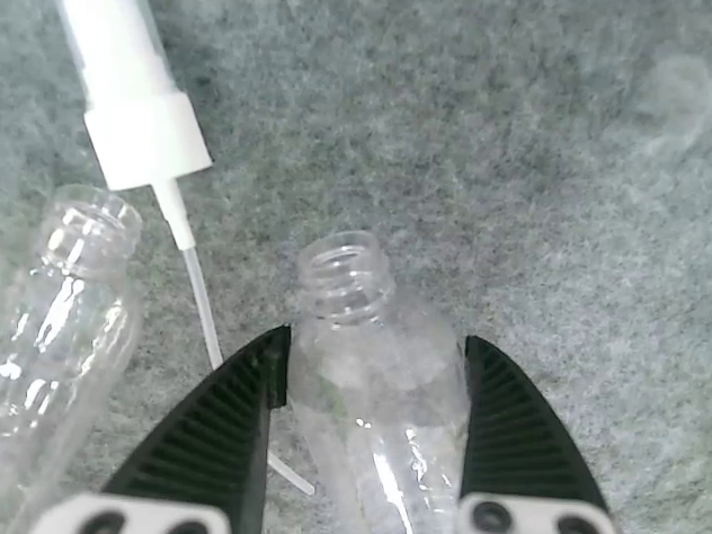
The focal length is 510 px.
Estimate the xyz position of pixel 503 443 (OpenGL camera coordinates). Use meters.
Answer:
(0.027, -0.032, -0.092)

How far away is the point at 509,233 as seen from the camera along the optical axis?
136mm

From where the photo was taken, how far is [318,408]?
0.413ft

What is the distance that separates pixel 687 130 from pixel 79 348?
0.575 feet

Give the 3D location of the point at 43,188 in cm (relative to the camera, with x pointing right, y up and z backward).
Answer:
(-8.1, 2.0, -13.4)

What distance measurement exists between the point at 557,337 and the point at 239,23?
0.119 metres

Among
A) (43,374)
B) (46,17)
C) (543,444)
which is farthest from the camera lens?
(43,374)

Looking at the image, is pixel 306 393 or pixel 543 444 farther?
pixel 306 393

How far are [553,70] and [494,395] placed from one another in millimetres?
78

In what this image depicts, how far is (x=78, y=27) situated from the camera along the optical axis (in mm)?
110

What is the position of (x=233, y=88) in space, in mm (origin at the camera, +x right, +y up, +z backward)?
(-30, 44, -125)

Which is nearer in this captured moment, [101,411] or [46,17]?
[46,17]

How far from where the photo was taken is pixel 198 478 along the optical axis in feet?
0.276

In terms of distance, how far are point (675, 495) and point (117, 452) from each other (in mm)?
183

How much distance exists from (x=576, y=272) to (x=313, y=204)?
7.5 cm

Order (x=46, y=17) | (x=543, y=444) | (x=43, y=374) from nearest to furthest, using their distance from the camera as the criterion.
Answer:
(x=543, y=444), (x=46, y=17), (x=43, y=374)

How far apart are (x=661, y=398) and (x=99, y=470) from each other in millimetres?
180

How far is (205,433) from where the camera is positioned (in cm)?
9.4

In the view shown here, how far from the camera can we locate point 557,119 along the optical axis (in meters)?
0.126

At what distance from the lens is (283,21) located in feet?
0.393

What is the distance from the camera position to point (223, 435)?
95 mm

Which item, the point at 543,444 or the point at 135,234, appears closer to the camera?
the point at 543,444

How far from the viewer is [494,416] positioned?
3.92 inches
